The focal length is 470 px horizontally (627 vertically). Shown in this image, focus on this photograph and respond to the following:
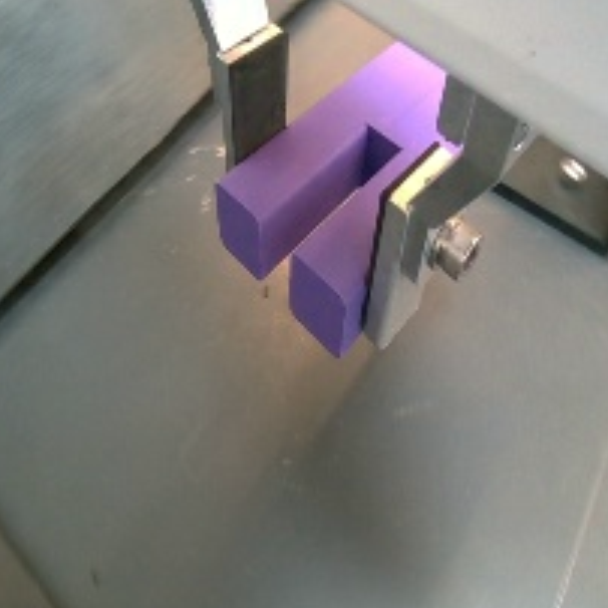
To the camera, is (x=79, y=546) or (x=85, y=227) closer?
(x=79, y=546)

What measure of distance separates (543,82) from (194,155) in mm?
236

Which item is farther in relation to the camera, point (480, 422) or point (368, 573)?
point (480, 422)

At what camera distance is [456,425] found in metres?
0.20

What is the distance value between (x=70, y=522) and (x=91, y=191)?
0.420 feet

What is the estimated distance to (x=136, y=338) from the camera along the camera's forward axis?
0.22 m

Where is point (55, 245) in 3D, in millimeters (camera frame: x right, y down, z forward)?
(-127, -22, 236)

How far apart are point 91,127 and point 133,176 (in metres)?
0.03

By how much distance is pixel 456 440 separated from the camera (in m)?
0.20

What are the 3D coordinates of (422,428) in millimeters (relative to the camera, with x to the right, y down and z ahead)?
(51, 40, 201)

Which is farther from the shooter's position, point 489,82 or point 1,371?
point 1,371

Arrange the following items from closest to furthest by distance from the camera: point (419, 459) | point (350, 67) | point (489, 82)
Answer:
point (489, 82)
point (419, 459)
point (350, 67)

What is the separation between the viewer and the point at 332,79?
308 mm

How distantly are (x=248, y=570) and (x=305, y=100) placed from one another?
21.2cm

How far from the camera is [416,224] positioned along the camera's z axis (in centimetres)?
11.1

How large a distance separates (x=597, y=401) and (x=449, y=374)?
0.209 ft

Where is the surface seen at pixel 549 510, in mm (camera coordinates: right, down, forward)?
(97, 61, 186)

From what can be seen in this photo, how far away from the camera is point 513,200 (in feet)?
0.85

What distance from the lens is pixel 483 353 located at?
0.22m

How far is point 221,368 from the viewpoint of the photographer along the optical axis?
8.40 inches

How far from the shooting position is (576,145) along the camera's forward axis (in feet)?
0.21

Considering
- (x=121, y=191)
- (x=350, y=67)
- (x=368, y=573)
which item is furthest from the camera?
(x=350, y=67)

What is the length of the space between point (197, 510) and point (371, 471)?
0.236ft
